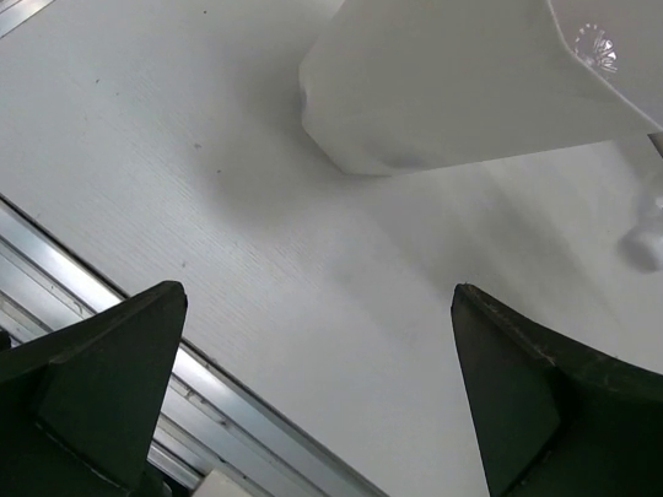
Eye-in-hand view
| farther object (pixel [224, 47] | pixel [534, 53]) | pixel [224, 47] |
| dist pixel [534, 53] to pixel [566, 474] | 21.3cm |
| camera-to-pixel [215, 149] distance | 42.8cm |
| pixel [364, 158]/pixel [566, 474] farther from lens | pixel [364, 158] |
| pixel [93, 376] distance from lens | 9.6cm |
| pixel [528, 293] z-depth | 60.6cm |
